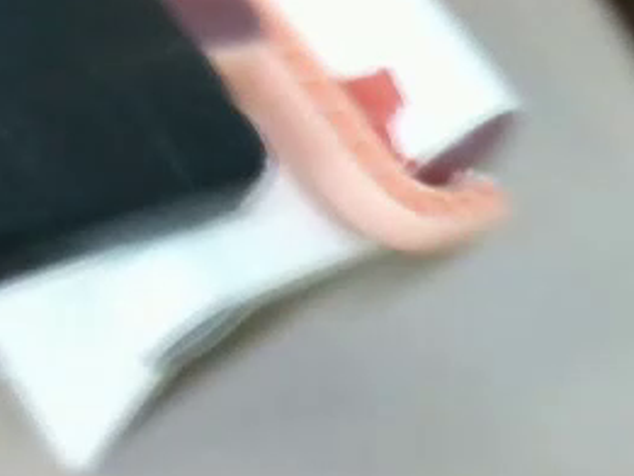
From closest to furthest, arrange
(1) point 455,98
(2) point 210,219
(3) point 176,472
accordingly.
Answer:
1. (2) point 210,219
2. (1) point 455,98
3. (3) point 176,472

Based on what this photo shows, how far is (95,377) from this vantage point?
224mm

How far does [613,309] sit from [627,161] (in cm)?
4.6

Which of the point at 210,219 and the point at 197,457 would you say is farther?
the point at 197,457

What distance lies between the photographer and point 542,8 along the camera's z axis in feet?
0.885

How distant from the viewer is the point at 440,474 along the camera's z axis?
0.244 m

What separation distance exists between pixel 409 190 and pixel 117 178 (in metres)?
0.075

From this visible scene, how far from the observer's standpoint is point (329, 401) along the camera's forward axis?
0.822 feet

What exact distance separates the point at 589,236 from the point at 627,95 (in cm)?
4.8

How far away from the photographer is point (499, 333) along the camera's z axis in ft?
0.822

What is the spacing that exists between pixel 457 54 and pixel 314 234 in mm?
59

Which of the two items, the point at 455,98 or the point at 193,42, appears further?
the point at 455,98

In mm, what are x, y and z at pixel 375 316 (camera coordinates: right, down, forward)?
(17, 23, 254)

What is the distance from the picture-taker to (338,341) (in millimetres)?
254

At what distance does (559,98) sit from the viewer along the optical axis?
0.263 m

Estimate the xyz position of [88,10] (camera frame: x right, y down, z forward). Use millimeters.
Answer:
(-44, -44, 162)

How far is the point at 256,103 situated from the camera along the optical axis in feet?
0.654

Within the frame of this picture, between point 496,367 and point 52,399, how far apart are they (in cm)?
13.0

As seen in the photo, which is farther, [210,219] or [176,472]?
[176,472]

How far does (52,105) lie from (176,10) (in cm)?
5.3

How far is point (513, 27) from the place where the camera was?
269mm

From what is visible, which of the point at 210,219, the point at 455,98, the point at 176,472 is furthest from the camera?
the point at 176,472

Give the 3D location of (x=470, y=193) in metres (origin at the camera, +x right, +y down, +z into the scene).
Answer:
(0.037, -0.011, 0.209)
